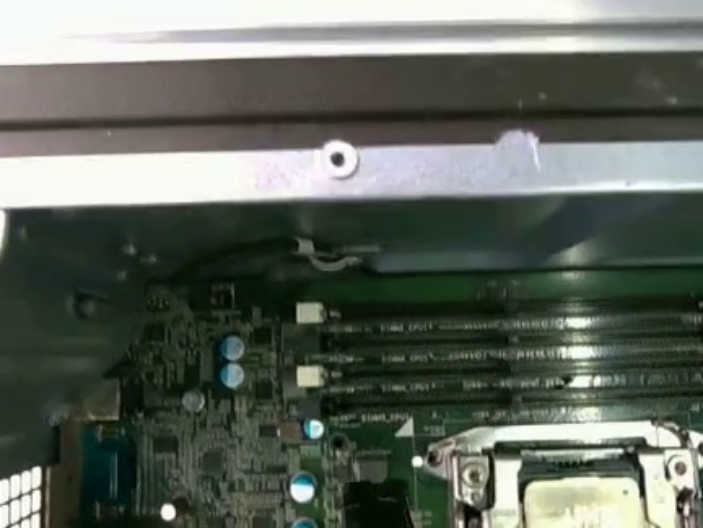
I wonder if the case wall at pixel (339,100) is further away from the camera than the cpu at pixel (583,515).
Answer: Nope.
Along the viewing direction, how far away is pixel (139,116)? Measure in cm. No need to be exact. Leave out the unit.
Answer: 8
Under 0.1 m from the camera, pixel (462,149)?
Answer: Yep.
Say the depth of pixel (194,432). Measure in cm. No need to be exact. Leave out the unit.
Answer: 22
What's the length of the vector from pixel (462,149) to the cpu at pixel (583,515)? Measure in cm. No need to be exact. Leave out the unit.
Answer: 18
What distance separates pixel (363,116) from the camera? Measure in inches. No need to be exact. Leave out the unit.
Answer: 3
